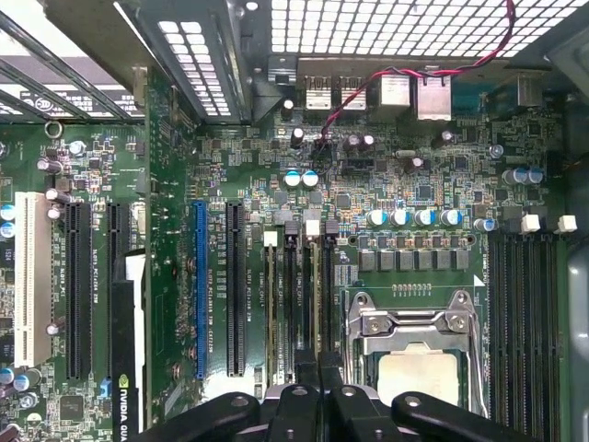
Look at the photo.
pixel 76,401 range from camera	7.4 inches
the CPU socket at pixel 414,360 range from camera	7.6 inches
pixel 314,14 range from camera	5.2 inches
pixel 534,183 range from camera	8.0 inches
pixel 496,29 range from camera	5.6 inches
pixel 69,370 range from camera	7.2 inches
